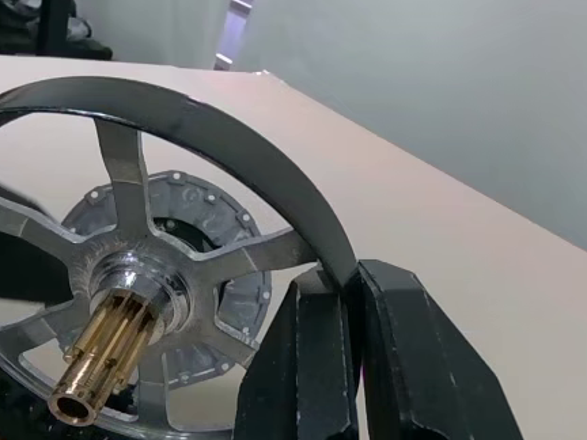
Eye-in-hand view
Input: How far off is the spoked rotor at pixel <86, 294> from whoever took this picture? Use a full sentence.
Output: The range from the camera to the spoked rotor at pixel <86, 294> is 10.7 cm.
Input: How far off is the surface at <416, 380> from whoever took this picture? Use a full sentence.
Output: The range from the camera to the surface at <416, 380> is 6.5 cm.
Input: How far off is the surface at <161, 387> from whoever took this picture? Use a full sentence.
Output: The range from the camera to the surface at <161, 387> is 12.4 cm.
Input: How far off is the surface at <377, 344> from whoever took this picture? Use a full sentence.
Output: The range from the camera to the surface at <377, 344> is 7.6 cm.
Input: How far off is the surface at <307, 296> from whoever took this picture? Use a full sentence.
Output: The range from the camera to the surface at <307, 296> is 8.4 cm.
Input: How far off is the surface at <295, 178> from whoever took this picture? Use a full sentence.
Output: The range from the camera to the surface at <295, 178> is 8.2 cm.
